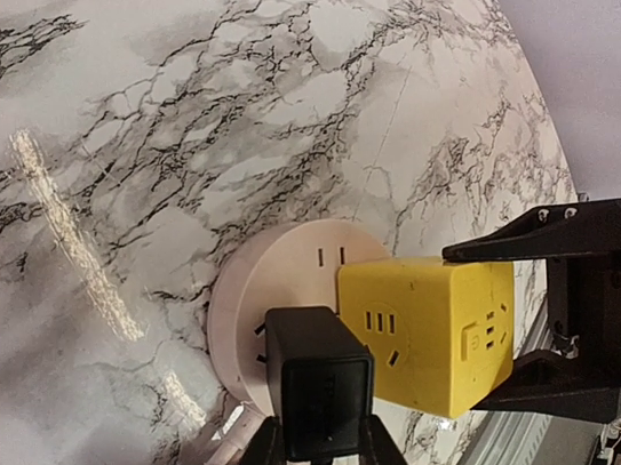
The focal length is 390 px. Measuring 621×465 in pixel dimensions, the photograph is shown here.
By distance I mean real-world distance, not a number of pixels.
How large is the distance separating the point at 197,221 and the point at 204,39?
0.322 ft

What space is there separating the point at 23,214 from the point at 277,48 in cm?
16.3

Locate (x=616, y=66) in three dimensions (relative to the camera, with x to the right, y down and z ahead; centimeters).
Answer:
(45.7, -24.8, 41.4)

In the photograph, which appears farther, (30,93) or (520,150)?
(520,150)

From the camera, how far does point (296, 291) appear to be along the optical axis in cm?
15.9

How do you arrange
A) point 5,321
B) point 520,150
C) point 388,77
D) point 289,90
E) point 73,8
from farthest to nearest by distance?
point 520,150 > point 388,77 > point 289,90 > point 73,8 > point 5,321

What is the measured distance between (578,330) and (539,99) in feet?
1.453

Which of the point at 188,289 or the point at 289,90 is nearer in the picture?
the point at 188,289

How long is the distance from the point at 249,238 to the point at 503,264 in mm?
118

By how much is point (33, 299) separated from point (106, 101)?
3.60 inches

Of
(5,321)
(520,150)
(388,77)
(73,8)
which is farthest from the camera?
(520,150)

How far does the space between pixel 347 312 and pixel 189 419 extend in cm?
8.7

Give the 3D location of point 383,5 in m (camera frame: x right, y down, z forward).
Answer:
(0.060, -0.189, 0.279)

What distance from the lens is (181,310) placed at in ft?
0.532

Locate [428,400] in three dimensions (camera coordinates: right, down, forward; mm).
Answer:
(44, 63, 131)

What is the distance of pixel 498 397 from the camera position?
0.459 ft

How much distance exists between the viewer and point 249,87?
19.7 cm

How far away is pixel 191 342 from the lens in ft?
0.533

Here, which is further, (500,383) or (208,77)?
(208,77)

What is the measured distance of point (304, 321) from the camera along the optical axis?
0.126 meters

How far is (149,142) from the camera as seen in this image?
0.532 feet

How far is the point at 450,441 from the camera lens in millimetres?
259

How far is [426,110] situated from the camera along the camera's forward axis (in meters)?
0.287
